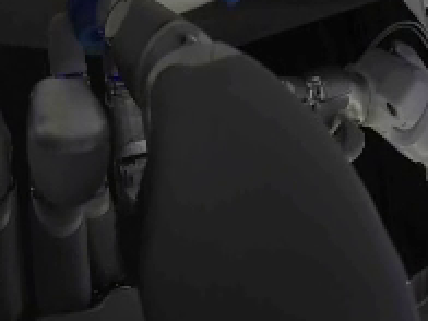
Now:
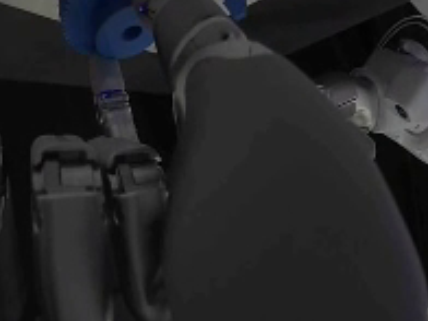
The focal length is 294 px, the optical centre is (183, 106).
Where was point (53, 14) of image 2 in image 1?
out of view
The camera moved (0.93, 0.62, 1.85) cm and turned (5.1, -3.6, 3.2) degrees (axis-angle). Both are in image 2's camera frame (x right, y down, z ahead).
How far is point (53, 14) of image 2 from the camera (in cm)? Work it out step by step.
Same point in image 1: out of view, so can't triangulate
Depth by eye ≈ 18.9 cm
